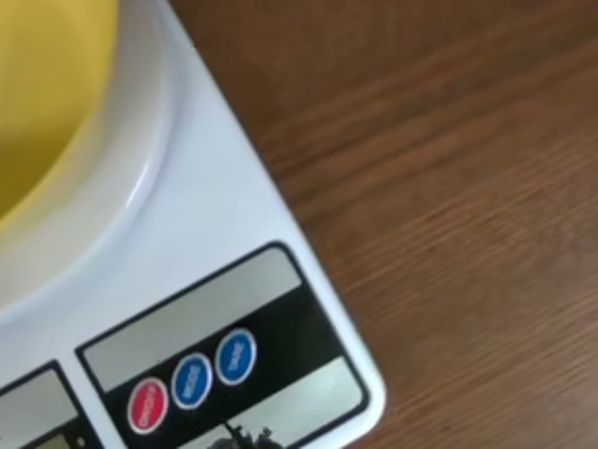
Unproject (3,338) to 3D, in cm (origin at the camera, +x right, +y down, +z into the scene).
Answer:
(-8.5, 3.3, 18.6)

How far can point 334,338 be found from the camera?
196 mm

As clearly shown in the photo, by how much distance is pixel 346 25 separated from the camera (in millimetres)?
238

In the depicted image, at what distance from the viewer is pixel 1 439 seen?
18.2cm

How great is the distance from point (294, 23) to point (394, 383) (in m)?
0.127

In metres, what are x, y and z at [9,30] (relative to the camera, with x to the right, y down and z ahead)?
(-0.082, -0.055, 0.186)

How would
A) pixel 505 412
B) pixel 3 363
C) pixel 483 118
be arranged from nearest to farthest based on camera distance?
pixel 3 363 → pixel 505 412 → pixel 483 118

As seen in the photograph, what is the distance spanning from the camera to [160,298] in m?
0.192

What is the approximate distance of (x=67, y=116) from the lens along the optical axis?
0.180 metres

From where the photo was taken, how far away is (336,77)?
234 mm

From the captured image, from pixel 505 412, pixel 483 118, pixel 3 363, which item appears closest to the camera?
pixel 3 363

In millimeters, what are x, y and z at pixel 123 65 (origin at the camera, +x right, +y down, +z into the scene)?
(-50, -45, 187)

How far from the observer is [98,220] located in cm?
18.1

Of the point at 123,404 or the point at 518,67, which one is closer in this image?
the point at 123,404

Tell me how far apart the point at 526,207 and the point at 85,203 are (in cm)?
14.1

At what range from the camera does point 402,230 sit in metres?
0.223

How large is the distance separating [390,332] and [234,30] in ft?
0.382

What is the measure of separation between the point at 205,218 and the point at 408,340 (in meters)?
0.075

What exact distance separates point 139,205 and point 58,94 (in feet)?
0.124

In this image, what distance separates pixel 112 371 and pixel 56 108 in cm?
7.5

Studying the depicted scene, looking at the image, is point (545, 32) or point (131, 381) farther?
point (545, 32)

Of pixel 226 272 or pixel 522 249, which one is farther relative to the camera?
pixel 522 249

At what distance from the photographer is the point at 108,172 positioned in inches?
7.10
